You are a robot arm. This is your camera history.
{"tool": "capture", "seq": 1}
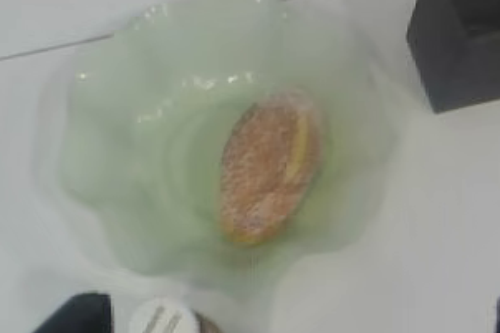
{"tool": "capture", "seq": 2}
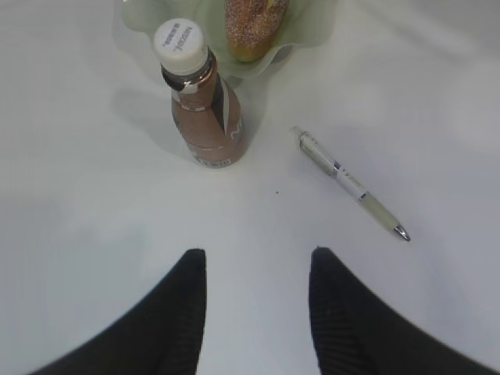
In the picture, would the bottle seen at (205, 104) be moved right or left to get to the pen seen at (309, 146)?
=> right
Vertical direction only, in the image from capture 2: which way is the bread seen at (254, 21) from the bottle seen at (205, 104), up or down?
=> up
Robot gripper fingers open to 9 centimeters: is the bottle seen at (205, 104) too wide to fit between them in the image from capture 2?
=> no
